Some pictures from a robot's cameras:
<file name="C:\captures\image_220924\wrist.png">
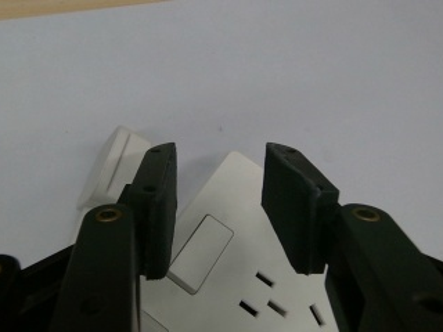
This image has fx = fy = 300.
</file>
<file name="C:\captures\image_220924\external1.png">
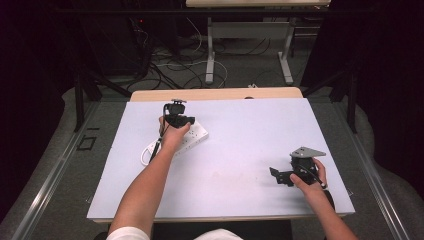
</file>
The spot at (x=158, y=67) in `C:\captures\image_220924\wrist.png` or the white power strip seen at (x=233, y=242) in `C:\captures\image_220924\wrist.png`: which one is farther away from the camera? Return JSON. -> {"estimate": "spot at (x=158, y=67) in `C:\\captures\\image_220924\\wrist.png`"}
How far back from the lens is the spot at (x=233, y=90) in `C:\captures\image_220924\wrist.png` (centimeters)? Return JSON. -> {"estimate_cm": 18.7}
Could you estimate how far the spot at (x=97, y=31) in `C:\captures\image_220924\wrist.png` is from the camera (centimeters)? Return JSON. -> {"estimate_cm": 18.8}
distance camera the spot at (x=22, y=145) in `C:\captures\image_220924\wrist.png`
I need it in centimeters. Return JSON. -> {"estimate_cm": 14.7}
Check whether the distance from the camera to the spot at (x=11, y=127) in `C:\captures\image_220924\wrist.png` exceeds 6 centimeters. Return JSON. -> {"estimate": true}
